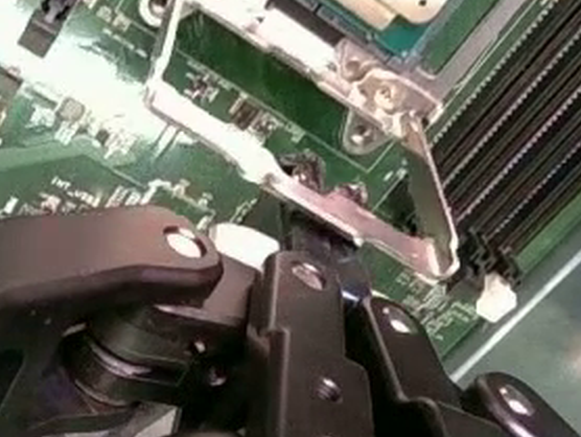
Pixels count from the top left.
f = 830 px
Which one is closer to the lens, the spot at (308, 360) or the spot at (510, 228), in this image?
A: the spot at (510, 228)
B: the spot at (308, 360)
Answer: B: the spot at (308, 360)
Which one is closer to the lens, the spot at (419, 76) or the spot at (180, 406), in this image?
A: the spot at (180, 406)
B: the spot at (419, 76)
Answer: A: the spot at (180, 406)
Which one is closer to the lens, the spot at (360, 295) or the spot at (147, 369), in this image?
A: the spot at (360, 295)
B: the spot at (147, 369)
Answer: B: the spot at (147, 369)
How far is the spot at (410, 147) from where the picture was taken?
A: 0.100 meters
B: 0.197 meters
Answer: B: 0.197 meters
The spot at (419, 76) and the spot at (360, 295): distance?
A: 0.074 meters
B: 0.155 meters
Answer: A: 0.074 meters
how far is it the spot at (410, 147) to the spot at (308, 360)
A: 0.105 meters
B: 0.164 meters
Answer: A: 0.105 meters
